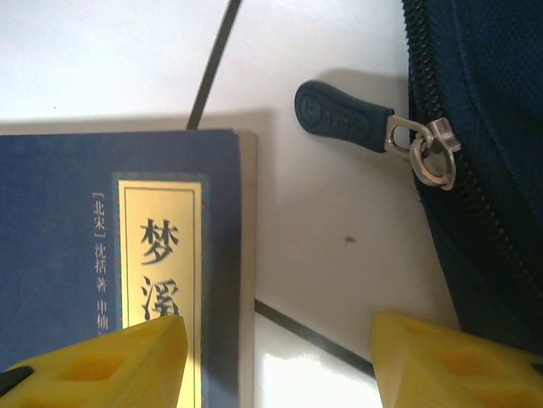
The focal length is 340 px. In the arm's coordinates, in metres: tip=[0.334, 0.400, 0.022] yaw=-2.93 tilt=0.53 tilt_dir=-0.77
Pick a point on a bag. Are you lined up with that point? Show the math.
Bag: pixel (492, 187)
Where the gripper would land: (286, 321)
Offset right in the picture: about 0.049 m
Offset up in the picture: about 0.039 m
Picture right, in the arm's axes = (cos(yaw), sin(yaw)) = (cos(-2.93), sin(-2.93)) = (-0.978, -0.210)
Picture up, in the arm's axes = (-sin(yaw), cos(yaw)) = (0.210, -0.978)
Move = offset right * picture right + offset up * picture up = 0.049 * (-0.978, -0.210) + 0.039 * (0.210, -0.978) = (-0.040, -0.048) m
Goal = tip + move = (0.334, 0.400) + (-0.040, -0.048) = (0.294, 0.352) m
Distance to move = sqrt((-0.040)^2 + (-0.048)^2) = 0.062 m
Lined up (within 0.02 m)? 0.062 >= 0.02, so no
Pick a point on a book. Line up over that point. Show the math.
Book: pixel (110, 255)
Where the gripper would land: (286, 321)
Offset right in the picture: about -0.056 m
Offset up in the picture: about 0.019 m
Picture right, in the arm's axes = (cos(yaw), sin(yaw)) = (cos(-2.93), sin(-2.93)) = (-0.978, -0.210)
Picture up, in the arm's axes = (-sin(yaw), cos(yaw)) = (0.210, -0.978)
Move = offset right * picture right + offset up * picture up = -0.056 * (-0.978, -0.210) + 0.019 * (0.210, -0.978) = (0.059, -0.007) m
Goal = tip + move = (0.334, 0.400) + (0.059, -0.007) = (0.393, 0.393) m
Distance to move = sqrt(0.059^2 + (-0.007)^2) = 0.059 m
Lined up to begin with (within 0.02 m)? 0.059 >= 0.02, so no
